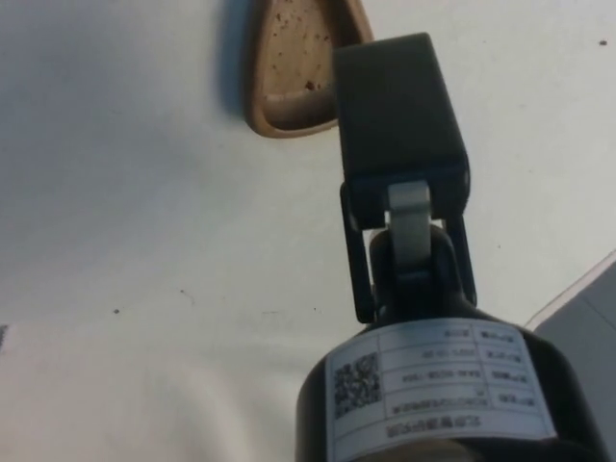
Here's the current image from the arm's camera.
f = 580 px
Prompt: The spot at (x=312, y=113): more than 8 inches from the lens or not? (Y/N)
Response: Y

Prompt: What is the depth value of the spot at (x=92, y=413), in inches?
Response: Around 17 inches.

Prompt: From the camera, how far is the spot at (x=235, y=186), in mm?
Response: I'd say 345 millimetres.

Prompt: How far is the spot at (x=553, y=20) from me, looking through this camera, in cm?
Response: It's 35 centimetres away.

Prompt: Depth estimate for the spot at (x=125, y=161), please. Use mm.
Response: That's 313 millimetres.

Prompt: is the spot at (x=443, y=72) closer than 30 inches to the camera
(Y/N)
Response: Y

